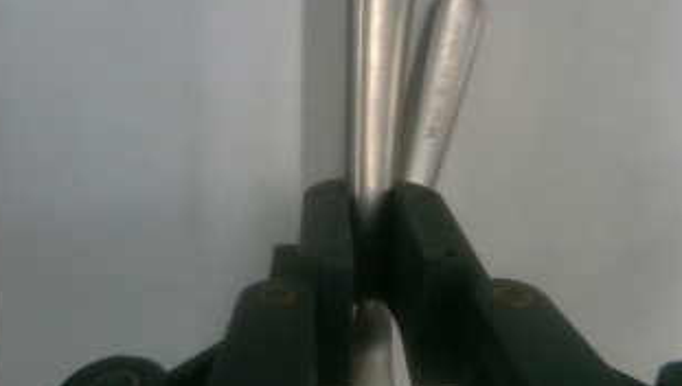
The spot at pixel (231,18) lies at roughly 4.4in from the camera.
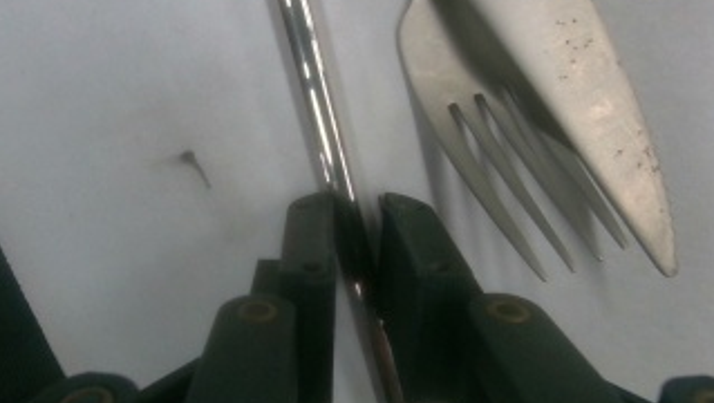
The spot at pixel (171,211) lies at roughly 4.1in from the camera.
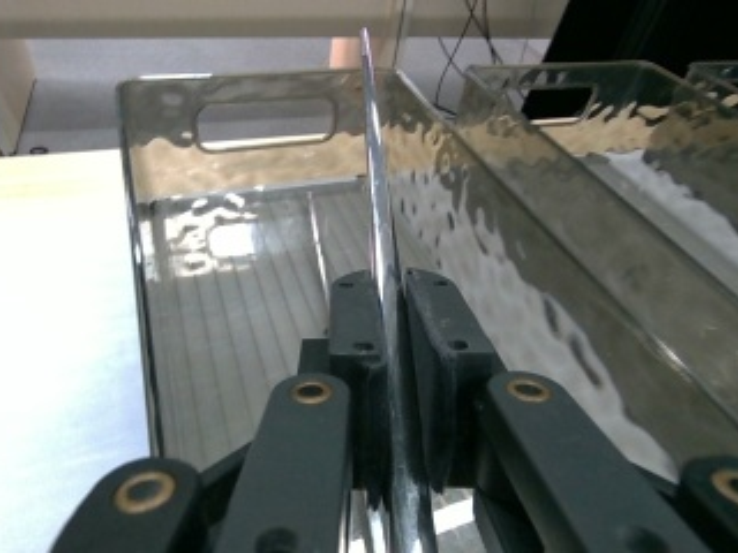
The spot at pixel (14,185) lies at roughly 11.4in from the camera.
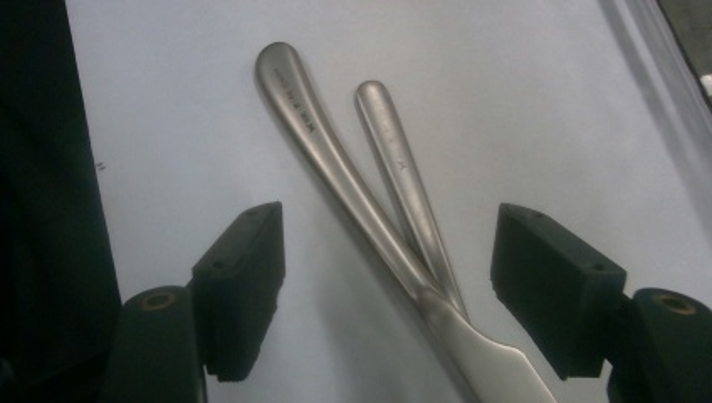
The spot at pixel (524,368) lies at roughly 4.6in from the camera.
